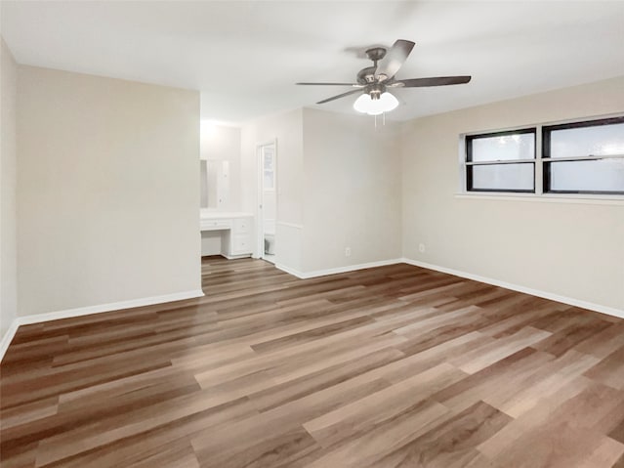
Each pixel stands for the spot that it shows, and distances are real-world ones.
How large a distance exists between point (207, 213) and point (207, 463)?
17.9 ft

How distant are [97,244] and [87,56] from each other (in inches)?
72.0

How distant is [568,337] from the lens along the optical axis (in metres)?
3.25

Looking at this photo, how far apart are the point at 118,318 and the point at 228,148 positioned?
13.3ft

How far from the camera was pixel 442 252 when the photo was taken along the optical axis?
18.8 ft

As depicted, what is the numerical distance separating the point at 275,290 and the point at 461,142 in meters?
3.49

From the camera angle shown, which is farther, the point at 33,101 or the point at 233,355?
the point at 33,101

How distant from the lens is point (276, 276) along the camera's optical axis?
18.1 ft

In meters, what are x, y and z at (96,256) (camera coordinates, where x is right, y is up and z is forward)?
(-2.30, -0.24, 3.83)

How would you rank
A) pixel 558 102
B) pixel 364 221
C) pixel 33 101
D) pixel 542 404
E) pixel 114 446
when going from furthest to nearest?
pixel 364 221 > pixel 558 102 > pixel 33 101 > pixel 542 404 > pixel 114 446

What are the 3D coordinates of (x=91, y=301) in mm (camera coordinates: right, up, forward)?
(-2363, -721, 3849)

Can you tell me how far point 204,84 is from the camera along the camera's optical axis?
13.1 feet

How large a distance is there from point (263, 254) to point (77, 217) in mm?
3515

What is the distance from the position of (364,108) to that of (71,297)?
11.5 ft

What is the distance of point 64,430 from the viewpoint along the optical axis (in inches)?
79.4

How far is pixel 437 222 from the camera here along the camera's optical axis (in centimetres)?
577

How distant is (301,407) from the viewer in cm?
222

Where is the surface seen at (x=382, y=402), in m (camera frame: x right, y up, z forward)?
(0.45, -1.07, 2.29)

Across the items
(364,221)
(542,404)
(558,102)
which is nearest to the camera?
(542,404)

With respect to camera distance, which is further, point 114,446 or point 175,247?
point 175,247

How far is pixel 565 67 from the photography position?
3.48m

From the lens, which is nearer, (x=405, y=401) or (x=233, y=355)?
(x=405, y=401)

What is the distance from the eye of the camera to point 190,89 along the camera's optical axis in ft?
13.7
